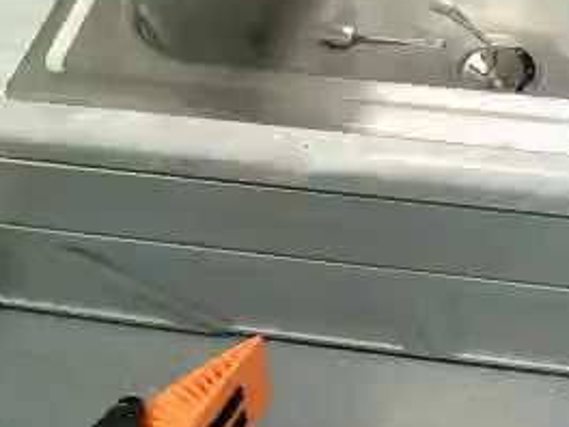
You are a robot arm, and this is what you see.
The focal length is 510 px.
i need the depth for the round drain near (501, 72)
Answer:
Relative to the camera, the round drain near (501, 72) sits at a depth of 20.8 inches.
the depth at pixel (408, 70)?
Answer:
The distance from the camera to pixel (408, 70) is 22.4 inches.
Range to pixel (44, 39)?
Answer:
The estimated depth of pixel (44, 39) from the camera is 17.9 inches.
